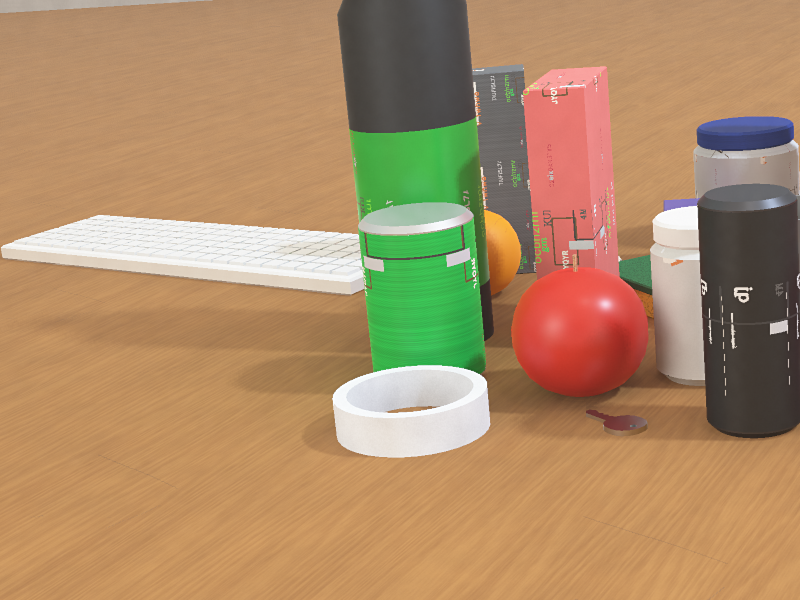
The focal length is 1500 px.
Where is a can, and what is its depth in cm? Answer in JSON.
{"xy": [422, 287], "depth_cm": 93.4}
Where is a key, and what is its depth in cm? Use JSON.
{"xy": [619, 423], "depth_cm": 86.4}
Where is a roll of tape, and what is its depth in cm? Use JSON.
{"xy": [411, 426], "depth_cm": 85.0}
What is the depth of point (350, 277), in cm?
120.5
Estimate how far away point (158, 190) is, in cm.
173.6
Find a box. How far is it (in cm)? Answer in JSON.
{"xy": [571, 170], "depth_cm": 98.2}
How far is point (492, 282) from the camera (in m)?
1.135
